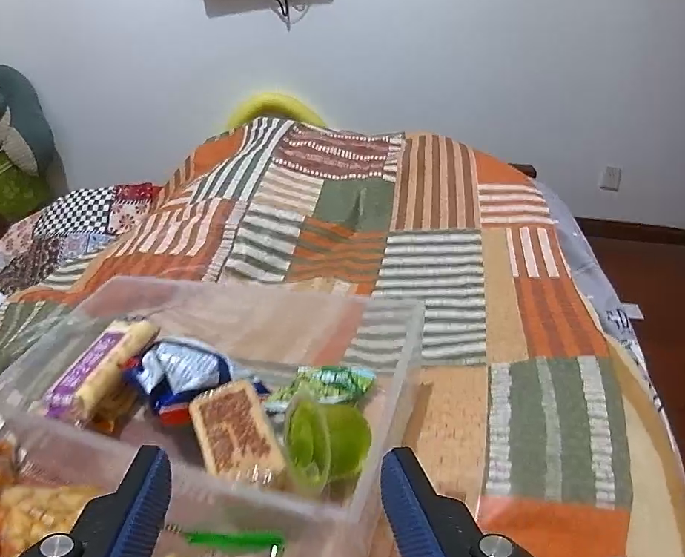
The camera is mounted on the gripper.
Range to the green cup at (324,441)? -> 222 mm.
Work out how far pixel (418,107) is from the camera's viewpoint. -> 1488 mm.
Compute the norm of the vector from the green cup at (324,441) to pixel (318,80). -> 1441 mm.
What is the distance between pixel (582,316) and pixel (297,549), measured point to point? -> 323 mm.
